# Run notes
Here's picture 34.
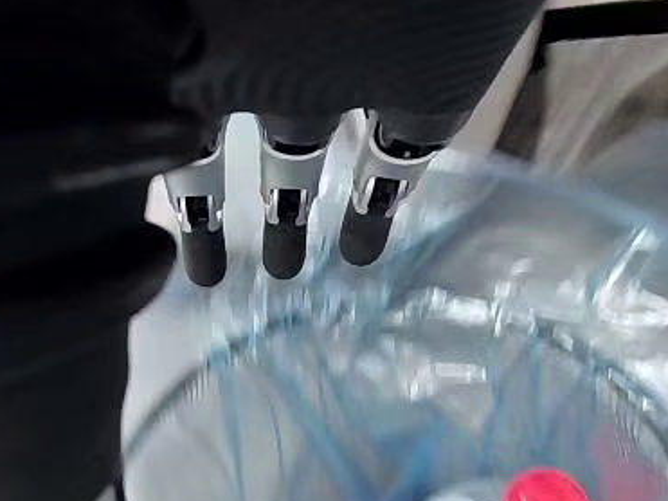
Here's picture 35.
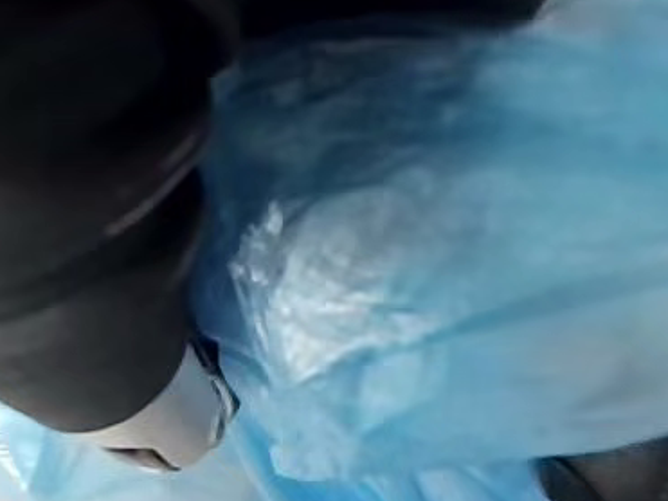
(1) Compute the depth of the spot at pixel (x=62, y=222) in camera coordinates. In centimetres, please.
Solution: Roughly 5.7 cm.
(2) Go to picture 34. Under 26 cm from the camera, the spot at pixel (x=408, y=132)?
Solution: yes
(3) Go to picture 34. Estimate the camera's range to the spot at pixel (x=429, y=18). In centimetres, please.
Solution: Estimated at 7.0 cm.
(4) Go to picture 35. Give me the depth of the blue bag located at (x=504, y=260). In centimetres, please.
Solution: Around 10.4 cm.
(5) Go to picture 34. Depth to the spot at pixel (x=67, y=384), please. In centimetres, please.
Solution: The camera is 5.6 cm from the spot at pixel (x=67, y=384).
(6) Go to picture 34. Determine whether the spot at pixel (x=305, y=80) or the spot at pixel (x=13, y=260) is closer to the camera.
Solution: Going with the spot at pixel (x=13, y=260).
